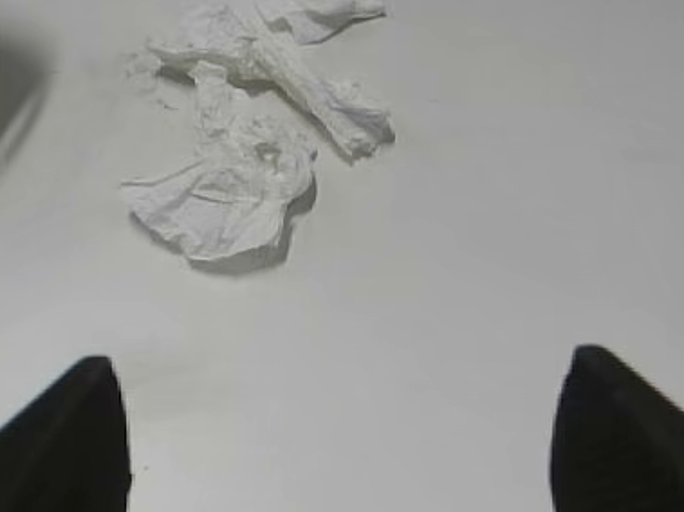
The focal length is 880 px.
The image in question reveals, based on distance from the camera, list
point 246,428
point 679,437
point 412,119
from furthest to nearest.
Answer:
point 412,119 > point 246,428 > point 679,437

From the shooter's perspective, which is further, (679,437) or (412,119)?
(412,119)

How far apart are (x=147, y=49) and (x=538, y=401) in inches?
11.18

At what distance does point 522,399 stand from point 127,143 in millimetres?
231

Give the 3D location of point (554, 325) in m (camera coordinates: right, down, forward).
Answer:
(0.094, 0.031, 0.390)

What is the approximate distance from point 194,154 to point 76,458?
0.357m

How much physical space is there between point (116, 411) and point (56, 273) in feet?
1.003

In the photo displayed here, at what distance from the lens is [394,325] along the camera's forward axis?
38.7cm

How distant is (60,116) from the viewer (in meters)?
0.457

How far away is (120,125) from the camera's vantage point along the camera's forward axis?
1.492 ft

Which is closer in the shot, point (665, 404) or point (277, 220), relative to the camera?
point (665, 404)

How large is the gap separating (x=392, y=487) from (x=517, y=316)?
0.098 metres

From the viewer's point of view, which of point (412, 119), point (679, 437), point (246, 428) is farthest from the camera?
point (412, 119)

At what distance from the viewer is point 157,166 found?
0.439 m

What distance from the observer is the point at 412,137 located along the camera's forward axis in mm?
456

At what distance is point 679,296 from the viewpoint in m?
0.402

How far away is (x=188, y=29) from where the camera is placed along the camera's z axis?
484 mm

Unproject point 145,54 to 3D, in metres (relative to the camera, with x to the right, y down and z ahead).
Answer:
(-0.108, -0.110, 0.486)

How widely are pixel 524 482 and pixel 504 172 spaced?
163 mm

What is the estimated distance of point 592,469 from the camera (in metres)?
0.105

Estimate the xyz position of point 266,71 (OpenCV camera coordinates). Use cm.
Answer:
(-4.0, -9.8, 47.0)

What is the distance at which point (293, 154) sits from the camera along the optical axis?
17.33 inches

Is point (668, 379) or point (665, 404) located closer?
point (665, 404)
